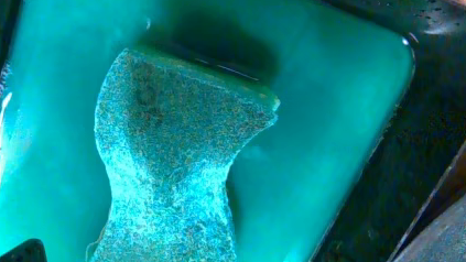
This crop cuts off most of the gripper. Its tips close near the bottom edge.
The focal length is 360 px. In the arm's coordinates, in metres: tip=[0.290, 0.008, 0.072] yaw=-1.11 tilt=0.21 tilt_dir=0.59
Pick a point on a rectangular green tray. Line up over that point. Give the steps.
Rectangular green tray: at (446, 56)
Spot straight below the gripper: (186, 181)
Gap right in the image ≈ 0.100 m
Gap up in the image ≈ 0.052 m
Image right, in the arm's axes = (cos(yaw), sin(yaw)) = (cos(-1.11), sin(-1.11)) = (0.445, -0.896)
Image up, in the arm's axes = (-sin(yaw), cos(yaw)) = (0.896, 0.445)
Move = gap right × image right + gap up × image up = 0.100 × (0.445, -0.896) + 0.052 × (0.896, 0.445) = (0.091, -0.066) m
Target = tip + move = (0.290, 0.008) + (0.091, -0.066) = (0.381, -0.058) m
Length of the move = √(0.091² + (-0.066)²) = 0.112 m
Already lined up (within 0.02 m)? 0.112 ≥ 0.02, so no
